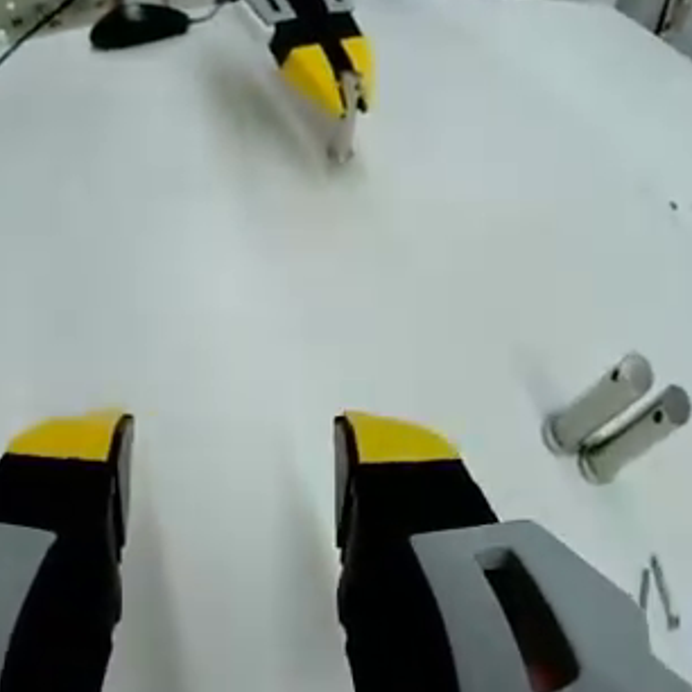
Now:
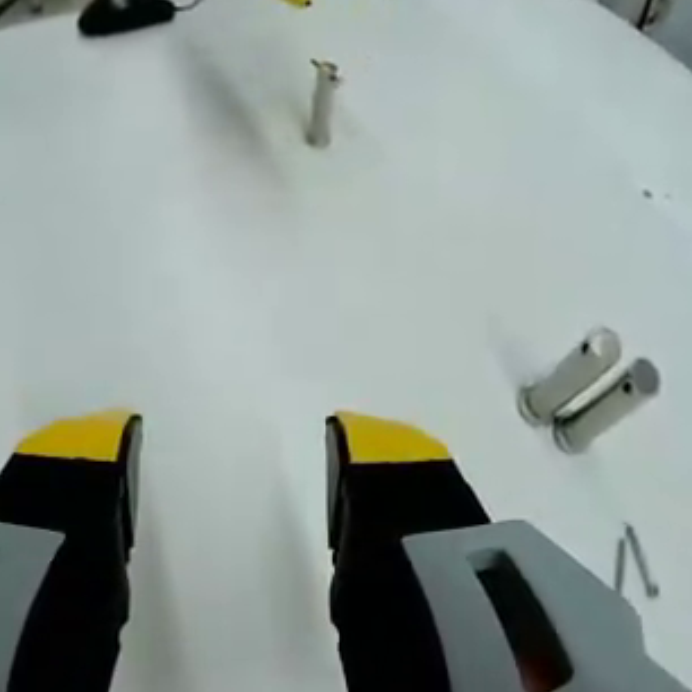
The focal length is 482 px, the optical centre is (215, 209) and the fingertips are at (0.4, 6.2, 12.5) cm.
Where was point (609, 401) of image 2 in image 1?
[638, 429]
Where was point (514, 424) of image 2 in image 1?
[538, 452]
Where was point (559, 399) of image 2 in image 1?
[586, 427]
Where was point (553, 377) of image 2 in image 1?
[580, 405]
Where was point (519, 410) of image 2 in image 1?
[544, 438]
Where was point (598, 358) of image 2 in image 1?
[627, 385]
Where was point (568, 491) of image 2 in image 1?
[593, 520]
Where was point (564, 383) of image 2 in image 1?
[592, 411]
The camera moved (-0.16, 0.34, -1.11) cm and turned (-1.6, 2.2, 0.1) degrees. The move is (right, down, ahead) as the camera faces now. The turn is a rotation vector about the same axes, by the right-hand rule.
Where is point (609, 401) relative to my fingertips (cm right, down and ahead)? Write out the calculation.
In image 1: (638, 429)
Lens distortion: too large to triangulate
Depth by eye ~ 14.9 cm
Right of the camera ~ 17.8 cm
Down from the camera ~ 8.7 cm
From the fingertips = (right, down, depth) - fingertips = (17.8, 8.7, 14.9) - (0.4, 6.2, 12.5) = (17.4, 2.5, 2.4) cm
Between the fingers? no
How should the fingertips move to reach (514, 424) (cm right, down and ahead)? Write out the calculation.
In image 1: (538, 452)
Lens distortion: too large to triangulate
Depth by eye ~ 18.8 cm
Right of the camera ~ 14.9 cm
Down from the camera ~ 10.7 cm
From the fingertips = (right, down, depth) - fingertips = (14.9, 10.7, 18.8) - (0.4, 6.2, 12.5) = (14.5, 4.5, 6.3) cm
Between the fingers? no
